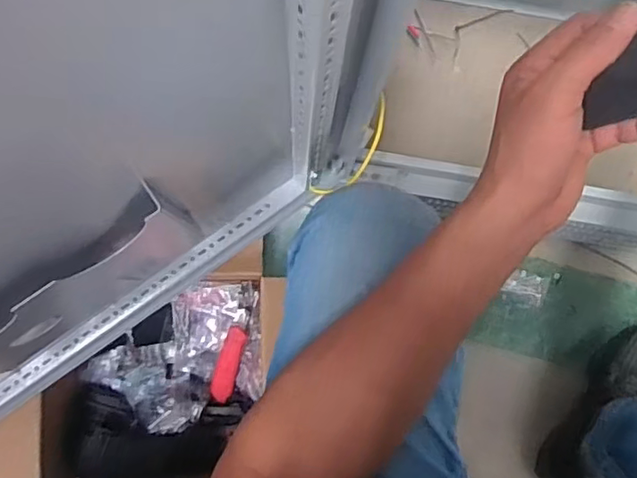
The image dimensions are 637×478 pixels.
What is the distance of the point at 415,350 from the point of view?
37.7 centimetres

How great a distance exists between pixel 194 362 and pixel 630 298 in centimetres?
66.6

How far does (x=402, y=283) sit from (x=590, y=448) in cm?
57.3

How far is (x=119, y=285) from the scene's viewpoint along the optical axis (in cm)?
59.9

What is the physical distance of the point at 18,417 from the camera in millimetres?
698

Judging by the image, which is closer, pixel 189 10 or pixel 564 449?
pixel 189 10

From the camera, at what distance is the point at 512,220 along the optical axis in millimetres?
360

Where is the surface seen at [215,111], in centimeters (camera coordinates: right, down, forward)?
(-8.3, -10.3, 48.7)

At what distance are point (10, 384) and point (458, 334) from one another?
0.482 metres

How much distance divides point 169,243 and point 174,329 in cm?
23.3

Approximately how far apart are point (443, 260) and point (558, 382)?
2.140ft

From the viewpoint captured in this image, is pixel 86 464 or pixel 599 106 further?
pixel 86 464

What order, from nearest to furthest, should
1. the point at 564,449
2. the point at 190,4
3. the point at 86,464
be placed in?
the point at 190,4
the point at 86,464
the point at 564,449

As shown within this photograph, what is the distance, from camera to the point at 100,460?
2.538ft

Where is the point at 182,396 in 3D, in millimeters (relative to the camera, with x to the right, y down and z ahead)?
(-187, 216, 831)

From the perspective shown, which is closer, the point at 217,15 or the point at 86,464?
the point at 217,15

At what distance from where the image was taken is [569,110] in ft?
1.096

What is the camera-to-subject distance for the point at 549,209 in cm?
37.0

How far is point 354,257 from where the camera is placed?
429mm

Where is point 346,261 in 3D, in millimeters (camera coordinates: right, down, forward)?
(20, 16, 431)

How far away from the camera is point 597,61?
33.3 centimetres

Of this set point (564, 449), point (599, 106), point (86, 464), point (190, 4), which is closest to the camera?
point (599, 106)

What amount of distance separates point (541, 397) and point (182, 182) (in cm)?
67.3
